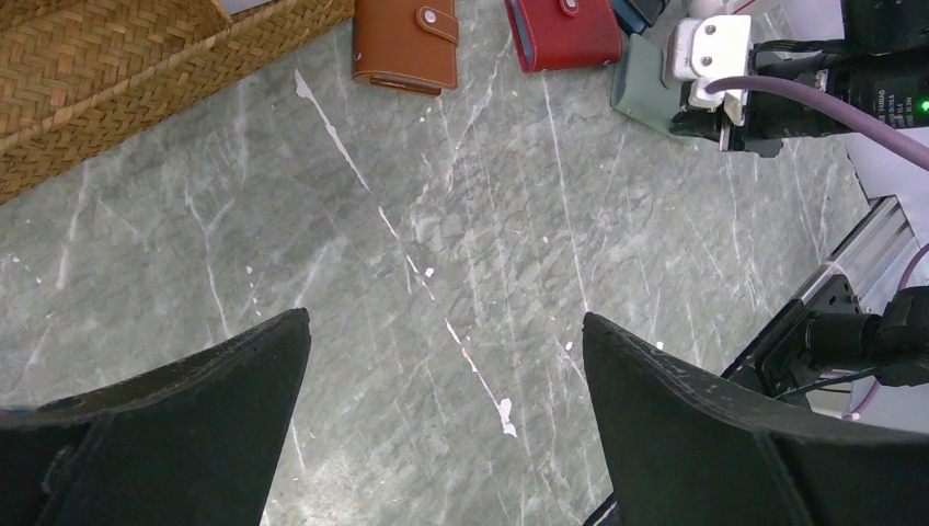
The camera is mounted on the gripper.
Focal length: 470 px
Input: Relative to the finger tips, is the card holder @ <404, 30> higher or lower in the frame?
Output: The card holder @ <404, 30> is higher in the frame.
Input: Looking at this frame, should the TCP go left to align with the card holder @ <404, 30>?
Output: Yes.
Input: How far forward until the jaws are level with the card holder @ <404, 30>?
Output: Along where the gripper points, the separation between its tips and the card holder @ <404, 30> is 284 mm.
